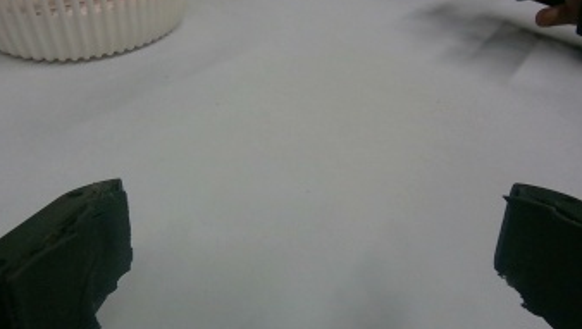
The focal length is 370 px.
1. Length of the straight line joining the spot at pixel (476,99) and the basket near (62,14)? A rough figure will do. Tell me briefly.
28cm
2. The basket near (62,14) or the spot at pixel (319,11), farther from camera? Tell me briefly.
That's the spot at pixel (319,11).
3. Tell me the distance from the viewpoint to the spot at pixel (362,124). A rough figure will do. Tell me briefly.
The camera is 24cm from the spot at pixel (362,124).
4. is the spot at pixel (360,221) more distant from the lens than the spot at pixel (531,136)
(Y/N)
N
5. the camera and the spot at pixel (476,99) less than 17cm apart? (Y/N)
N
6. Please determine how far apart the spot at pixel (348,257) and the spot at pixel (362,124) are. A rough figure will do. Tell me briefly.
10cm
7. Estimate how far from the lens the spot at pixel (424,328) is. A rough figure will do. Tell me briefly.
The depth is 14cm.
